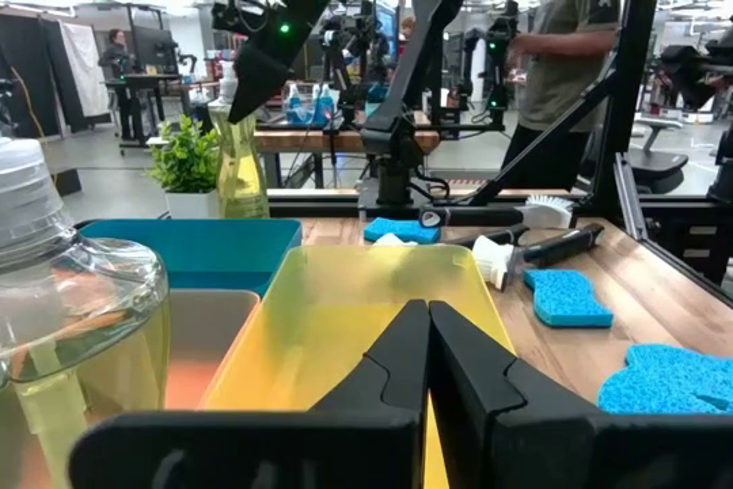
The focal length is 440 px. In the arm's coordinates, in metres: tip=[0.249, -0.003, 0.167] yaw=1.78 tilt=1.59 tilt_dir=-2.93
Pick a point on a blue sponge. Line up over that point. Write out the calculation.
Blue sponge: pixel (678, 381)
Where the gripper would land: below the image
Error right in the image ~ 0.221 m
Error up in the image ~ 0.203 m
Image right, in the arm's axes = (cos(yaw), sin(yaw)) = (cos(1.78), sin(1.78)) = (-0.208, 0.978)
Image up, in the arm's axes = (-sin(yaw), cos(yaw)) = (-0.978, -0.208)
Move = error right * image right + error up * image up = 0.221 * (-0.208, 0.978) + 0.203 * (-0.978, -0.208) = (-0.245, 0.174) m
New position = tip + move = (0.249, -0.003) + (-0.245, 0.174) = (0.004, 0.171) m
Length of the move = sqrt((-0.245)**2 + 0.174**2) = 0.301 m
Lined up before moving (within 0.02 m)? 0.301 >= 0.02, so no
